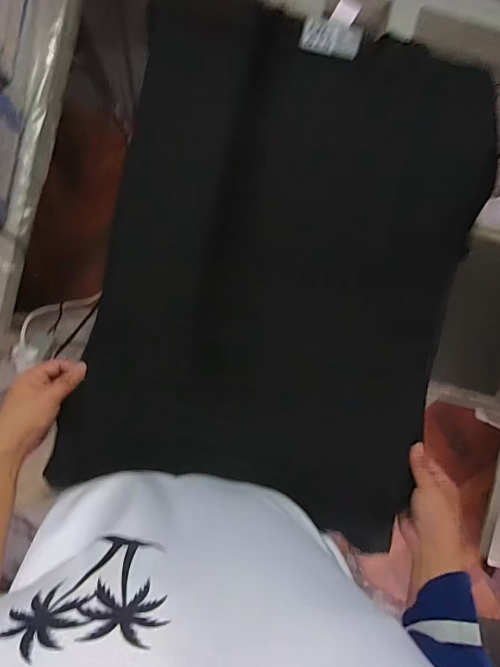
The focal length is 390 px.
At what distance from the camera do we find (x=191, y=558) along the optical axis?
0.253 metres

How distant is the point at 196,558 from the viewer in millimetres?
255

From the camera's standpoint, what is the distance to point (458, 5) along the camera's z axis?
686mm

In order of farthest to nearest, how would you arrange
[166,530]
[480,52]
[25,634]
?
[480,52], [166,530], [25,634]

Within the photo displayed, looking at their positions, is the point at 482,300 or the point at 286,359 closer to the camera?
the point at 286,359

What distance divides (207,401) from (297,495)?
0.162m

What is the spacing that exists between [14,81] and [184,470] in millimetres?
594

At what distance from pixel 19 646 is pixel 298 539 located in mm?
214

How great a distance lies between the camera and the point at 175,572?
0.231m

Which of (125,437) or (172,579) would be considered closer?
(172,579)

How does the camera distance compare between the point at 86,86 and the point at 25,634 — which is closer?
the point at 25,634

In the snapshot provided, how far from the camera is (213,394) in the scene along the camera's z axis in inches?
19.55

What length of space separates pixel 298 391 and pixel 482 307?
344 millimetres

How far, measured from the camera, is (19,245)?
57.6cm

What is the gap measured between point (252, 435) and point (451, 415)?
1.256m

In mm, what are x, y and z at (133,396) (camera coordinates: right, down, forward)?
(-147, 82, 475)

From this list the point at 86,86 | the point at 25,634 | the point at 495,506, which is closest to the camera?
the point at 25,634

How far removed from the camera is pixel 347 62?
1.659ft

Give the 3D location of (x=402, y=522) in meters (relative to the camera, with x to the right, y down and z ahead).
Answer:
(0.195, 0.248, 0.496)

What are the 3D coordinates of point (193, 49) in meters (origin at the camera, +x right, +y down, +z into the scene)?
(-0.066, -0.314, 0.456)

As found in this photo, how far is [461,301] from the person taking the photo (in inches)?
24.95

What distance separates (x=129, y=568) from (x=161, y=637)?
0.167 ft

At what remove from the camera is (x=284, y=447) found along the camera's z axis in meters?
0.489
